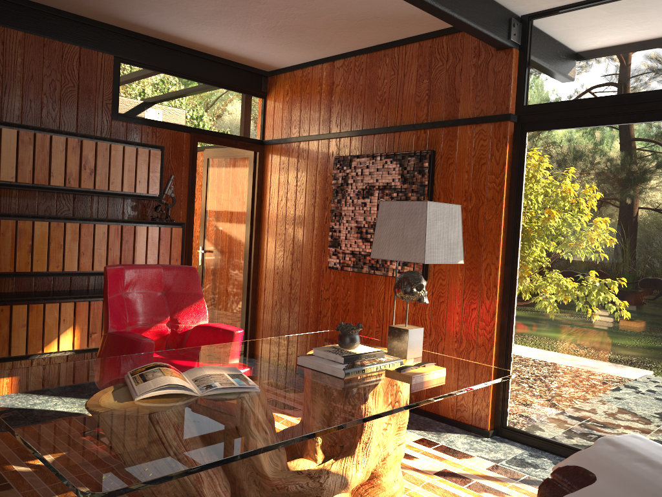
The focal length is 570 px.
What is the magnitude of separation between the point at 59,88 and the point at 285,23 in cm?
159

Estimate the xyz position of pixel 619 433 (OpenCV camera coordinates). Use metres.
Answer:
(1.54, 0.99, 3.07)

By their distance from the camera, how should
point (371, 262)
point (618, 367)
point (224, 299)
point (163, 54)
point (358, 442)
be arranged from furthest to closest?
point (224, 299)
point (163, 54)
point (371, 262)
point (618, 367)
point (358, 442)

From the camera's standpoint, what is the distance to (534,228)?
3417mm

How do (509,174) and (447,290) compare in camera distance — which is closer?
(509,174)

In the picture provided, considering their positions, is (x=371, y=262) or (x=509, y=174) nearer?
(x=509, y=174)

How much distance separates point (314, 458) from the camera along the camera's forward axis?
2449 mm

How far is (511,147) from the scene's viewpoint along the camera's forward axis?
3.50 metres

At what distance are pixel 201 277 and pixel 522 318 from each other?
317cm

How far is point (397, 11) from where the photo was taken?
353 cm

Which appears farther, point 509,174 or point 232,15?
point 232,15

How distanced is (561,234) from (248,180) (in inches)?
112

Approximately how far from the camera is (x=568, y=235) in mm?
3274

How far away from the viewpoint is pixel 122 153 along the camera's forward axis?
3.89m

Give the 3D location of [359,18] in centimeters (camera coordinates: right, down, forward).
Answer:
(18, -148, 368)

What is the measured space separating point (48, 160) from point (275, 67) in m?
2.13

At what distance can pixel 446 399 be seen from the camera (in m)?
3.74

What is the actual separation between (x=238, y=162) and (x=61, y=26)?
6.04 ft

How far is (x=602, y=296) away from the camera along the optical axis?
10.3 feet

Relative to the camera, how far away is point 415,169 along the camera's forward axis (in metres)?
3.88

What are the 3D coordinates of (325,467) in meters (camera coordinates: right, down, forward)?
(-0.02, 0.90, 2.36)

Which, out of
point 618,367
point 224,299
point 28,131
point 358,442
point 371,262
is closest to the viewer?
point 358,442

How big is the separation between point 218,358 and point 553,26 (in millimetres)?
2664
